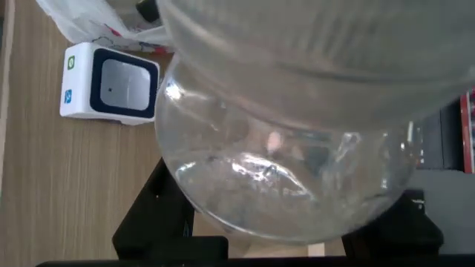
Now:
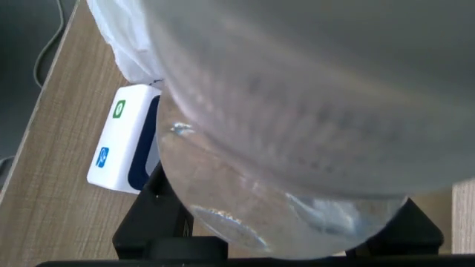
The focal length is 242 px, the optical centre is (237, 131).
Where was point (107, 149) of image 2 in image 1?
[70, 90]
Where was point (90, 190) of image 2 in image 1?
[64, 122]
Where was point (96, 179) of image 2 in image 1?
[67, 113]
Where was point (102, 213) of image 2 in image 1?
[77, 137]
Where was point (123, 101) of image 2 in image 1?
[73, 57]
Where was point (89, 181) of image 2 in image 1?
[62, 115]
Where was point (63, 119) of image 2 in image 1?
[30, 73]
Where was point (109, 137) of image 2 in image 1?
[69, 82]
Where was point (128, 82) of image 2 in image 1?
[71, 43]
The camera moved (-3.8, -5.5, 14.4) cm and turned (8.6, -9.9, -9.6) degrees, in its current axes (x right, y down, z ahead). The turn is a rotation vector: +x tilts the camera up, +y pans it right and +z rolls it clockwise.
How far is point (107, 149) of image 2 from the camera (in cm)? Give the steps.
Match in image 1: (70, 90)
Lens distortion: small
Corrected for the turn = (70, 90) rotated by (-8.6, 9.9, 9.6) degrees = (133, 108)
Disparity in y = 108 - 149 = -41 px
Pixels from centre = 108 - 131 = -23 px
Depth = (focal length * move down - pixels from centre * move ahead) / disparity = (242 * (-5.5) - (-23) * 14.4) / (-41) = (-1331 - (-331.2)) / (-41) = -999.8 / (-41) = 24.4 cm
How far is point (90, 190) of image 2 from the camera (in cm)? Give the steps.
Match in image 1: (64, 122)
Lens distortion: small
Corrected for the turn = (64, 122) rotated by (-8.6, 9.9, 9.6) degrees = (121, 135)
Disparity in y = 135 - 190 = -55 px
Pixels from centre = 135 - 131 = 4 px
Depth = (focal length * move down - pixels from centre * move ahead) / disparity = (242 * (-5.5) - 4 * 14.4) / (-55) = (-1331 - 57.6) / (-55) = -1388.6 / (-55) = 25.2 cm
